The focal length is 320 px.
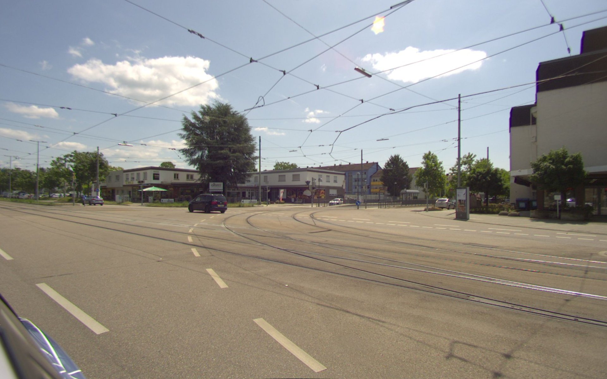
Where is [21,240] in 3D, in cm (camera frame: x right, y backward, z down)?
(-898, -1022, 163)

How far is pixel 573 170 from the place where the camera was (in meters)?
20.3

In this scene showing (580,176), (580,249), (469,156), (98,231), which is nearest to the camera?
(580,249)

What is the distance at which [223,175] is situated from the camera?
187 feet

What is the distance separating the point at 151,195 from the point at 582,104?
70731 millimetres

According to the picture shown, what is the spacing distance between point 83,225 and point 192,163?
41.6 metres

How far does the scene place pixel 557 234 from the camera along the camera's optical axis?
13.7 m

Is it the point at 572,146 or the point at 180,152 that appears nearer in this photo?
the point at 572,146

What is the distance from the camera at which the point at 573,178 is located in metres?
20.8

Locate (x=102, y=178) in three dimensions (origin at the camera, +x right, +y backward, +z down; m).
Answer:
(-45.32, -72.93, -2.25)

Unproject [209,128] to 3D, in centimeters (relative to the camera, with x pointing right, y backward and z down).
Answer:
(-1598, -5629, -1046)

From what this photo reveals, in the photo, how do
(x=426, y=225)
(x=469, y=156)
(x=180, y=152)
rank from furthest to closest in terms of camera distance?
(x=180, y=152) > (x=469, y=156) > (x=426, y=225)

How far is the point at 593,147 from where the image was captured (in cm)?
2393

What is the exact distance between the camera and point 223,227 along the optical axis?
49.9 feet

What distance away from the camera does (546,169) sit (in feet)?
69.5

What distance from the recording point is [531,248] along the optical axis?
951 centimetres

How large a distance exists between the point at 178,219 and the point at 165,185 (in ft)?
152

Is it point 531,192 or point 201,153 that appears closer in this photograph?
point 531,192

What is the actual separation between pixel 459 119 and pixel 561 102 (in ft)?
29.1

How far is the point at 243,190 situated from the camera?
72002 mm

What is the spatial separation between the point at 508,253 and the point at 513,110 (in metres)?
38.3

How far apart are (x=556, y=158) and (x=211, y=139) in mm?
48018

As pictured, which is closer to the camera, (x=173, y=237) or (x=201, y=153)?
(x=173, y=237)
